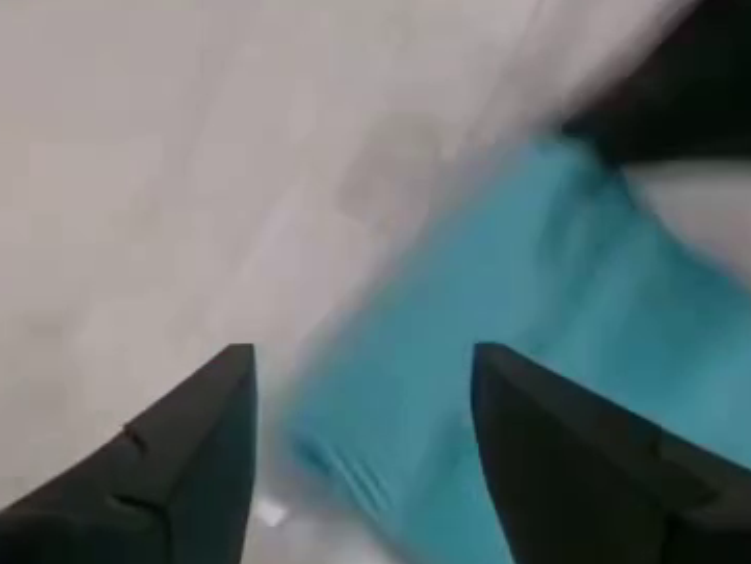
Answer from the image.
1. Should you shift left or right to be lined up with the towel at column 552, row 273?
right
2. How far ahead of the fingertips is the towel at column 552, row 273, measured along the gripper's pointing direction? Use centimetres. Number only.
10.5
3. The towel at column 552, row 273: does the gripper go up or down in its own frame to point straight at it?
down
